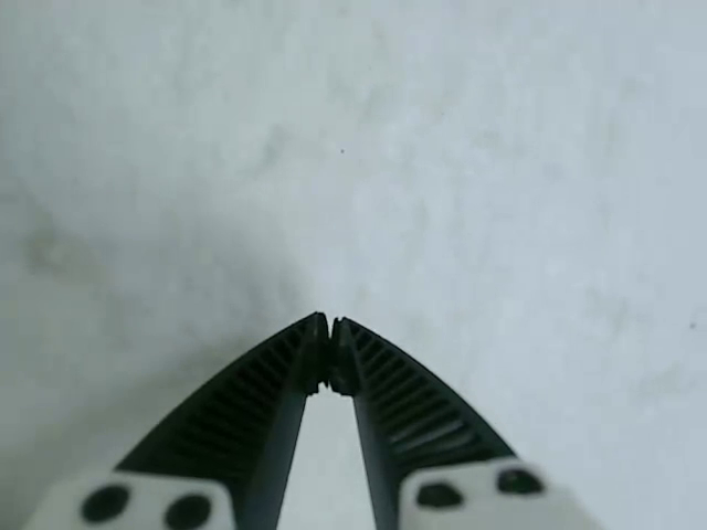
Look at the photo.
The surface at (521, 167) is farther from the camera than the surface at (178, 156) by 4 centimeters.
The distance from the camera to the surface at (211, 369) is 14 centimeters.
From the look of it, the surface at (324, 290) is 15 centimeters from the camera.
The distance from the camera to the surface at (481, 240) is 17 centimeters.
